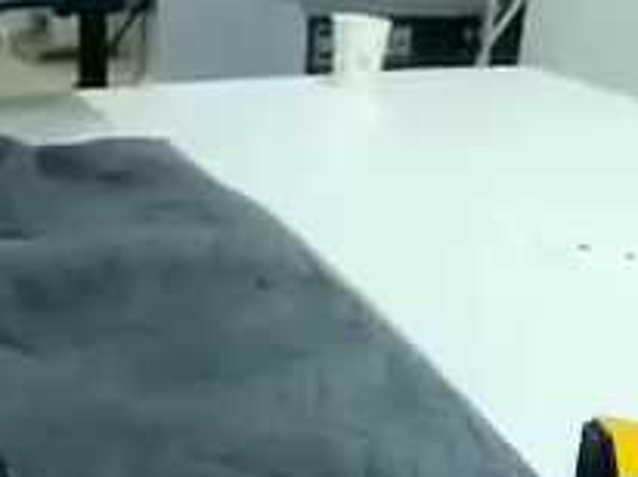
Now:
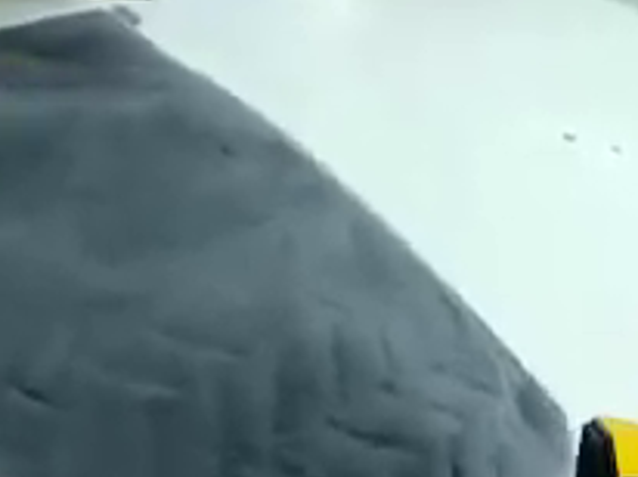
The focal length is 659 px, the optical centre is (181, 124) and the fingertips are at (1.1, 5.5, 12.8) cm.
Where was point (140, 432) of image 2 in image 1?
out of view
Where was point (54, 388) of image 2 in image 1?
out of view
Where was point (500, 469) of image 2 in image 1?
out of view
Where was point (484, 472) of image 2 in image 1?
out of view
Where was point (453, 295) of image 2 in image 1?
[478, 420]
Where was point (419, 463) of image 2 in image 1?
out of view
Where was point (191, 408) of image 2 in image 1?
out of view
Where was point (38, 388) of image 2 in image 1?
out of view
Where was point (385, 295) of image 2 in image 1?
[414, 422]
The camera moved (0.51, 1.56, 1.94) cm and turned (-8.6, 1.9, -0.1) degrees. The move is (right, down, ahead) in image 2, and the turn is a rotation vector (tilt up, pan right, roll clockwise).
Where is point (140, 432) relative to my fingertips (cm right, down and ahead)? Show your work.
Same point in image 1: out of view, so can't triangulate
Estimated depth: about 15.3 cm
Right of the camera: about -1.0 cm
Down from the camera: about 7.8 cm
Offset = (right, down, depth) - fingertips = (-1.0, 7.8, 15.3) - (1.1, 5.5, 12.8) = (-2.1, 2.3, 2.5) cm
Would the fingertips close on that exact spot? no
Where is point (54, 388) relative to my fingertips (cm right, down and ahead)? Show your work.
Same point in image 1: out of view, so can't triangulate
Estimated depth: about 16.4 cm
Right of the camera: about -3.4 cm
Down from the camera: about 7.1 cm
Offset = (right, down, depth) - fingertips = (-3.4, 7.1, 16.4) - (1.1, 5.5, 12.8) = (-4.5, 1.6, 3.6) cm
Would the fingertips close on that exact spot? no
